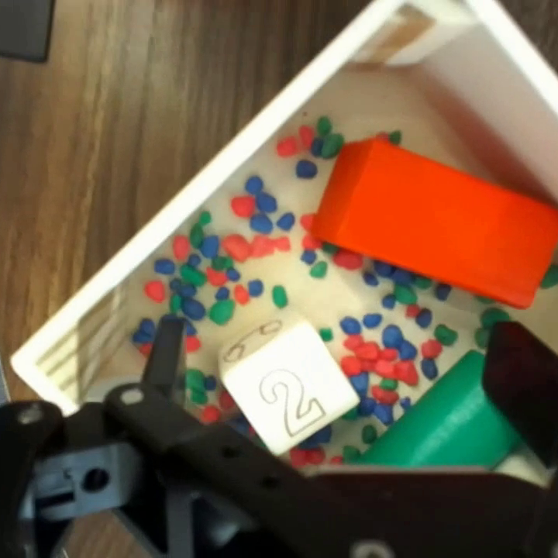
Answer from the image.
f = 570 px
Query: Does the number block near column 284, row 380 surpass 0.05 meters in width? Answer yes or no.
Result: no
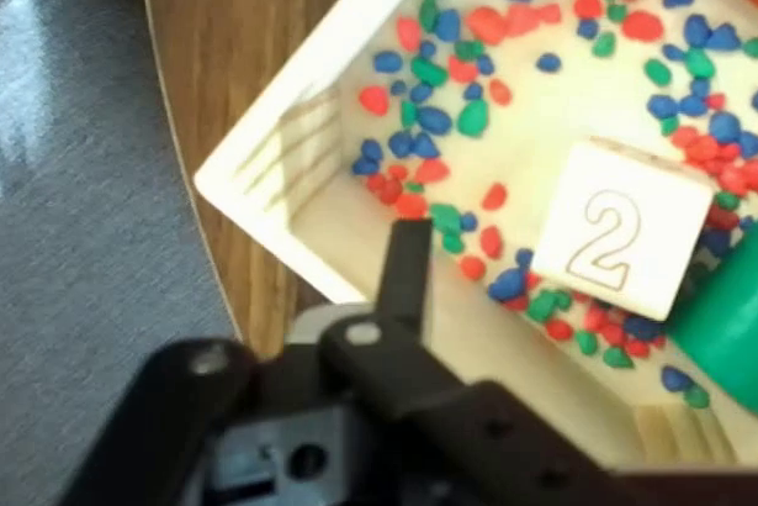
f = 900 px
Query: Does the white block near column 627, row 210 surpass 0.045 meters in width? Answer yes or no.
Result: no
